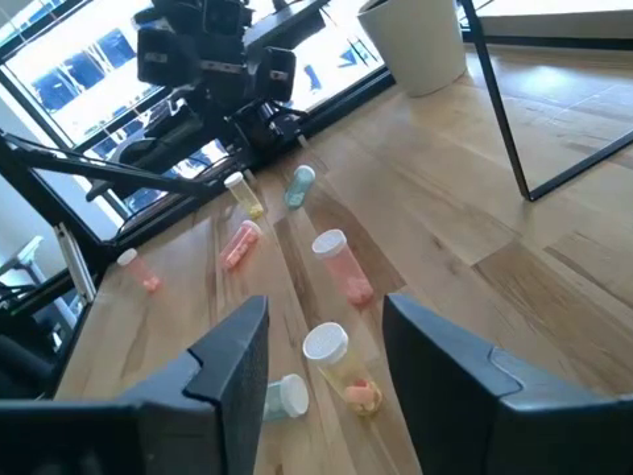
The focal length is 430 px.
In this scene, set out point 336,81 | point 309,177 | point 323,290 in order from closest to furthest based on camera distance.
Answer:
point 323,290 → point 309,177 → point 336,81

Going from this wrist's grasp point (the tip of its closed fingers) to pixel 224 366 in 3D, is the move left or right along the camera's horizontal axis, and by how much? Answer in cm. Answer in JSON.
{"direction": "left", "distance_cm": 1.9}

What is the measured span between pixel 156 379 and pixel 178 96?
1.191 meters

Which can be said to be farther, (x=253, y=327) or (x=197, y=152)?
(x=197, y=152)

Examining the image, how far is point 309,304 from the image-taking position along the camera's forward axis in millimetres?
387

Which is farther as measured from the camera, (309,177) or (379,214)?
(309,177)

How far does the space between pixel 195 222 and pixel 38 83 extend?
136.51 inches

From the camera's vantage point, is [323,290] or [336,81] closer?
[323,290]

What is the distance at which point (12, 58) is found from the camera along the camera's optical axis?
10.323 ft

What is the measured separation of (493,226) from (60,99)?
3.900 m

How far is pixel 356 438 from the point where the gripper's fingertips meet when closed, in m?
0.184

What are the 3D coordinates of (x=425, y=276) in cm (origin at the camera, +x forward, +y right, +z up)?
(34.4, 8.6, -3.1)

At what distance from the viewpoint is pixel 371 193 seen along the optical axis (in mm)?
491

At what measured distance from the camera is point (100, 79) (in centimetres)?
337.1

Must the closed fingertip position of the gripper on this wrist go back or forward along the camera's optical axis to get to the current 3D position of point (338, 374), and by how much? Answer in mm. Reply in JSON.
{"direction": "forward", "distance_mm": 143}

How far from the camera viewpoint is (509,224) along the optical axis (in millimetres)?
342

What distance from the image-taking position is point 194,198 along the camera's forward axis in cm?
75.6

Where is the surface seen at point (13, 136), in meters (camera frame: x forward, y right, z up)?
(0.653, -0.485, 0.162)

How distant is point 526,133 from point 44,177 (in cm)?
71.7

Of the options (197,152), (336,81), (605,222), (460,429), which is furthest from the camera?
(197,152)

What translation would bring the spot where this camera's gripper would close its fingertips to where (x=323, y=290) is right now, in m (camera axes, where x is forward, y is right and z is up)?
(0.283, 0.002, -0.030)

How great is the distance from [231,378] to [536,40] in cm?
65.8

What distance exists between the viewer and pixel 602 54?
478 millimetres

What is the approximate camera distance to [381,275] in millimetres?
371

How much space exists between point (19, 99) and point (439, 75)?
3773 millimetres

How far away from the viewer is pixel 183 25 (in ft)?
1.626

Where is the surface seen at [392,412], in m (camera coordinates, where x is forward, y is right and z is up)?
(0.264, 0.046, -0.107)
